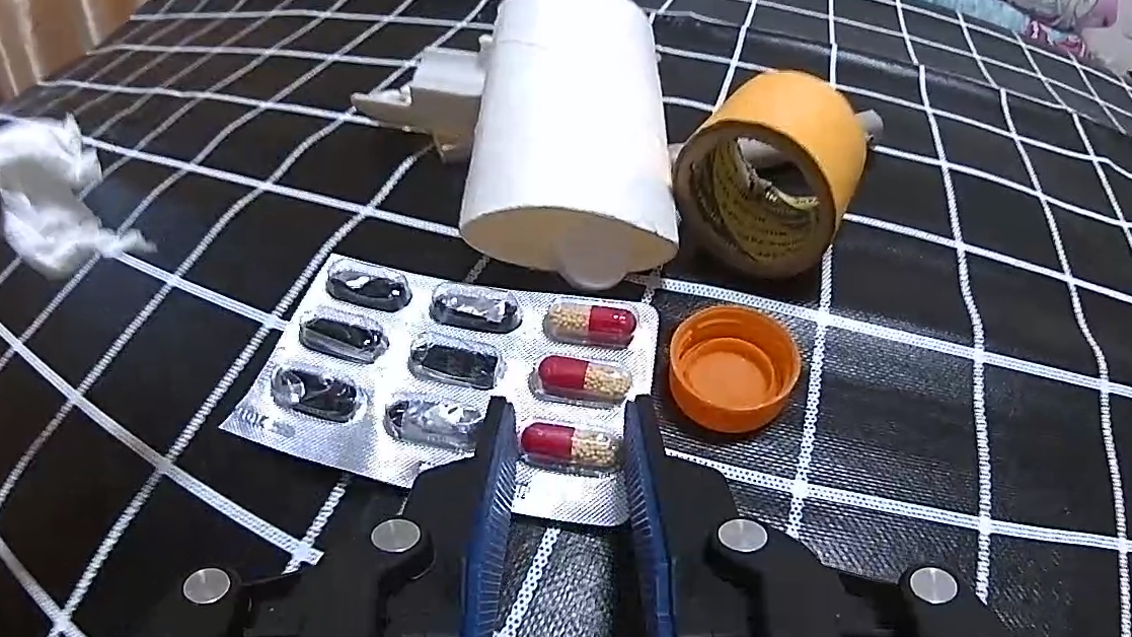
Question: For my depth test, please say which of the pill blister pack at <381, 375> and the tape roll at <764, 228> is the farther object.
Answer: tape roll

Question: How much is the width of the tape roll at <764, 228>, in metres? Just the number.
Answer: 0.043

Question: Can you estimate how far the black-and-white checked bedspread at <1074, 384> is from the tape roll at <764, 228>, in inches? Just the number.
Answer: 4.3

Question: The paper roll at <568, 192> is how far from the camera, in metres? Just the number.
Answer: 0.149

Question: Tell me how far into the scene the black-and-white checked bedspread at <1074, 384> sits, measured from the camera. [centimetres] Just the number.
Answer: 13.9

